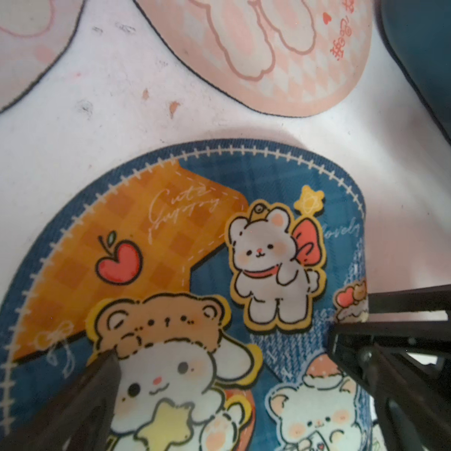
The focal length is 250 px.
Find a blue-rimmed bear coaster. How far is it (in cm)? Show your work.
Position in the image: (195, 267)
Opposite edges: (6, 295), (366, 295)
Apparent size = 366 - 6 = 360 px
Real size: about 15.7 cm
Distance = focal length * real size / apparent size = 250 * 15.7 / 360 = 10.9 cm
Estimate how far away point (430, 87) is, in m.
0.20
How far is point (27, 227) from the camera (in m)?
0.09
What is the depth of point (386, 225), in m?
0.18
